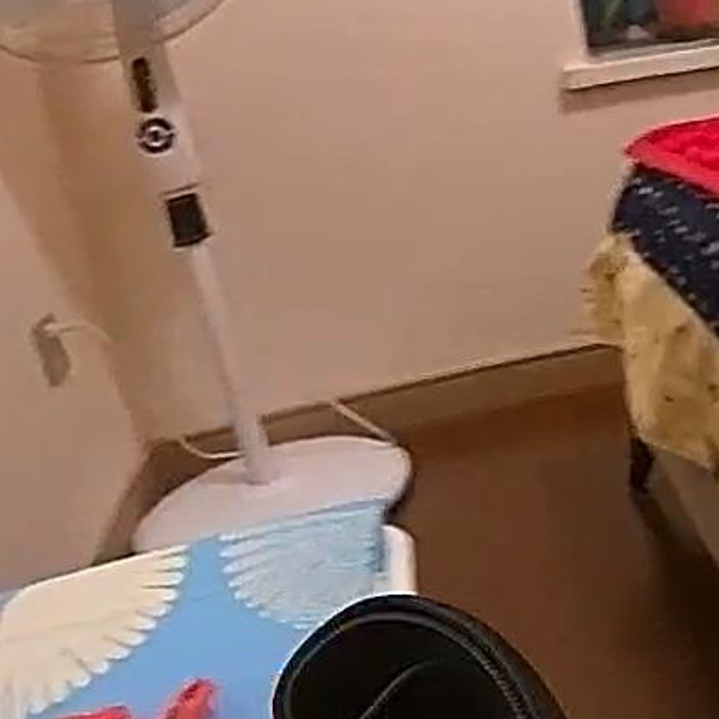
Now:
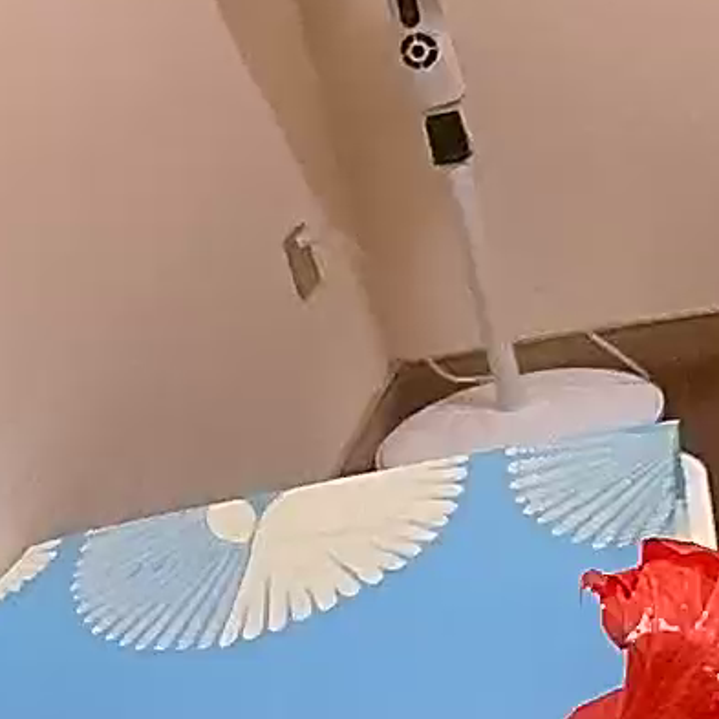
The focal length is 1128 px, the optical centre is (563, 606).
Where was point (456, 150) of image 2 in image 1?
[195, 232]
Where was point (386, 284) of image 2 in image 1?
[134, 367]
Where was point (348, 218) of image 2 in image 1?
[94, 304]
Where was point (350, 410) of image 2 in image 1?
[106, 493]
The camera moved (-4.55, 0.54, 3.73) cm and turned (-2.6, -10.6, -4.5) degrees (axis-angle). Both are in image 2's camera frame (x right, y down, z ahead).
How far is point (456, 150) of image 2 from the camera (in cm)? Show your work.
In image 1: (195, 232)
Lens distortion: too large to triangulate
Depth by eye ≈ 133.4 cm
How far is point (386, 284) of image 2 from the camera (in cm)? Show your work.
In image 1: (134, 367)
Lens distortion: too large to triangulate
Depth by eye ≈ 163.7 cm
